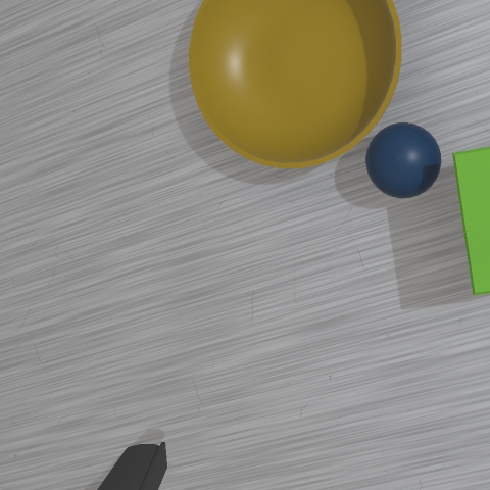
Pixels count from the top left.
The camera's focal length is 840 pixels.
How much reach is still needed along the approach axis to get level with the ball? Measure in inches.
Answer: 11.1
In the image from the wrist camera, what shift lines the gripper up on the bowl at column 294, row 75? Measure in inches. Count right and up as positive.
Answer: [-2.1, +1.0]
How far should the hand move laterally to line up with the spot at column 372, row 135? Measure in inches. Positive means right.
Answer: -0.4
